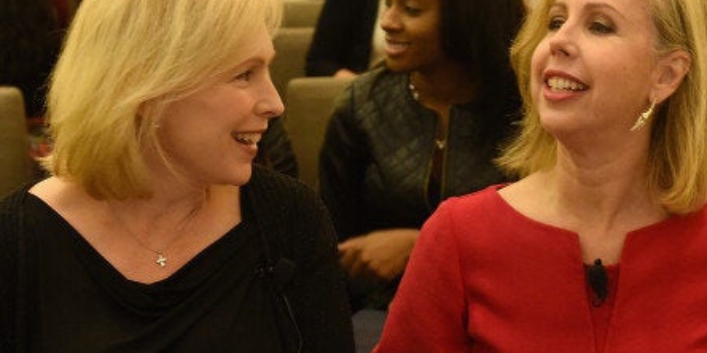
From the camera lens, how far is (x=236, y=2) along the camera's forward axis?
79.6 inches

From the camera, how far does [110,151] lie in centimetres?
201

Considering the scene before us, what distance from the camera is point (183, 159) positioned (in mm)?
2061

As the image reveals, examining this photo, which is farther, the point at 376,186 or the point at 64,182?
the point at 376,186

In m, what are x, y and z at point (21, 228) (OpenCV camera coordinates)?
(-0.46, 0.07, 2.06)

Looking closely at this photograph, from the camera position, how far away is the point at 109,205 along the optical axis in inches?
83.1

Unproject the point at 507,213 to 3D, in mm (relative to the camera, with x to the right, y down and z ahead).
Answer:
(228, 56, 2186)

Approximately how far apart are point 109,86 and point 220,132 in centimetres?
16

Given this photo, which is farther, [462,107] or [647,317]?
[462,107]

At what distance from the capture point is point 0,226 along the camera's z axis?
205cm

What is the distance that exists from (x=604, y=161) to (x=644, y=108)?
0.32ft

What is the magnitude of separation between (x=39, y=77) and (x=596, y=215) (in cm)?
247

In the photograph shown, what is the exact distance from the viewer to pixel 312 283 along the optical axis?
212 centimetres

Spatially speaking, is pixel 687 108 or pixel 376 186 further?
pixel 376 186

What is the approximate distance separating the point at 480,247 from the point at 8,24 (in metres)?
2.52

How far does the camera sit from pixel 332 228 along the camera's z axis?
219cm

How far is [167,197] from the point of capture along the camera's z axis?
211cm

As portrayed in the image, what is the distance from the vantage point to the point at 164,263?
2081mm

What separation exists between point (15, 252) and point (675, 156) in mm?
960

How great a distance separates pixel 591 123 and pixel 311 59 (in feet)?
8.55

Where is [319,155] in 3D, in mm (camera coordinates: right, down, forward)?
(-82, -51, 3531)
